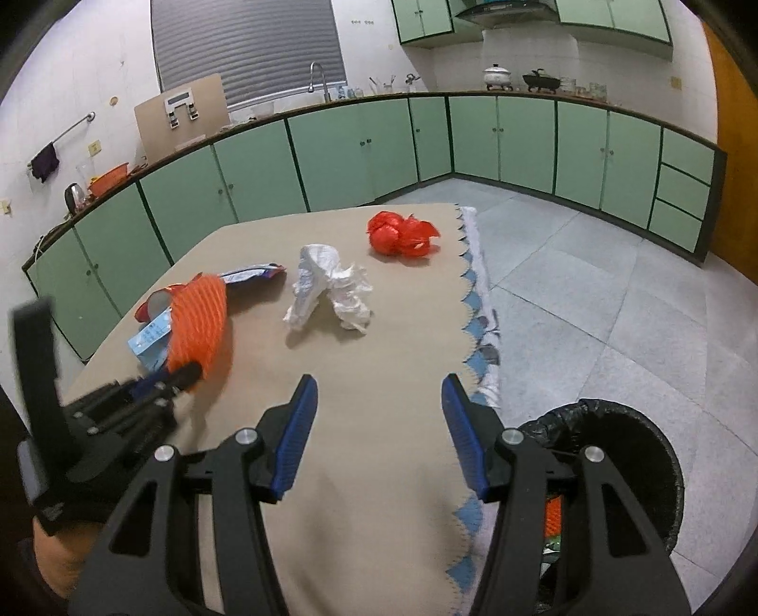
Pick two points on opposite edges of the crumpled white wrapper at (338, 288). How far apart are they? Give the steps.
Physical span: about 7.2 cm
Opposite edges: (292, 286), (371, 290)
Span in the image = sqrt((371 - 292)^2 + (290 - 286)^2) = 79 px
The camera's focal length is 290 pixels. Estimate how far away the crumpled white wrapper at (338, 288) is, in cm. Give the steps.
Distance from the camera = focal length * physical span / span in the image = 290 * 7.2 / 79 = 26.4 cm
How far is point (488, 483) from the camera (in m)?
0.06
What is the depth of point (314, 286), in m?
0.25
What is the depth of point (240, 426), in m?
0.19
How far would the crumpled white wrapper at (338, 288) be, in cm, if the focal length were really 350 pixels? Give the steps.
Distance from the camera = focal length * physical span / span in the image = 350 * 7.2 / 79 = 31.9 cm
